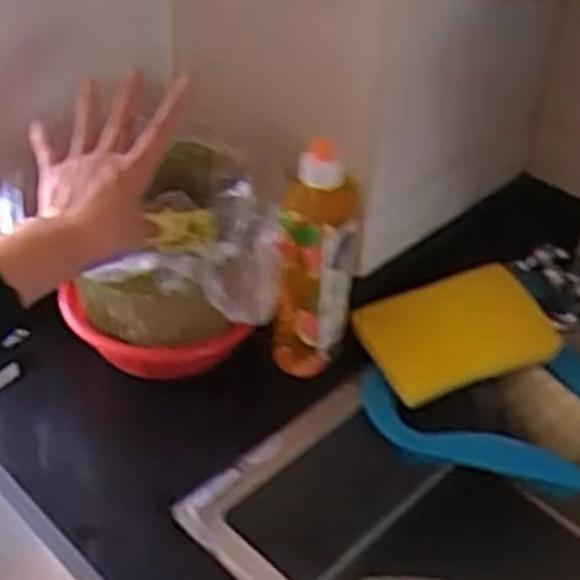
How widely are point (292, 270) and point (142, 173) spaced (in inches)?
6.13

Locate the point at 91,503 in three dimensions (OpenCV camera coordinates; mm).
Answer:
(-175, 188, 839)

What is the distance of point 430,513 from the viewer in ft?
3.087

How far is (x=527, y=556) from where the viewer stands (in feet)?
3.086

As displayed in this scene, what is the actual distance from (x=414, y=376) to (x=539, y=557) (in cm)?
26.7

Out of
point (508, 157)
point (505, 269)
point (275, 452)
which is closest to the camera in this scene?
point (275, 452)

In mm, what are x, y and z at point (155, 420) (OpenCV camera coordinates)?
(-119, 115, 842)

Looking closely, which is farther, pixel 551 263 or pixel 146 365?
pixel 551 263

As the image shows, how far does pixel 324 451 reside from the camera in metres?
0.934

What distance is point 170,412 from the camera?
0.843 metres

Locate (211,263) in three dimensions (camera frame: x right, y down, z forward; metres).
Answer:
(-0.059, -0.020, 0.711)

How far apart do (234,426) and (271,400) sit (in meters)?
0.041

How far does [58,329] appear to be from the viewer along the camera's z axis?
0.825 m

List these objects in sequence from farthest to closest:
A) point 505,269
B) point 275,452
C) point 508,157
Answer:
1. point 508,157
2. point 505,269
3. point 275,452

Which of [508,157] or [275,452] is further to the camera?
[508,157]

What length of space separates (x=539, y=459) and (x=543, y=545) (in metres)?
0.190

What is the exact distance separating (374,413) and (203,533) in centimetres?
18.2

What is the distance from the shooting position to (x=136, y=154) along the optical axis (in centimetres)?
67.4

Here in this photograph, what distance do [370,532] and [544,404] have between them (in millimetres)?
221

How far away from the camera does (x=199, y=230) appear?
2.591 feet

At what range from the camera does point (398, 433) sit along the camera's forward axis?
2.595ft

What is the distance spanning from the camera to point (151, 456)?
0.838 m

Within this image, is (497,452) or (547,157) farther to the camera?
(547,157)
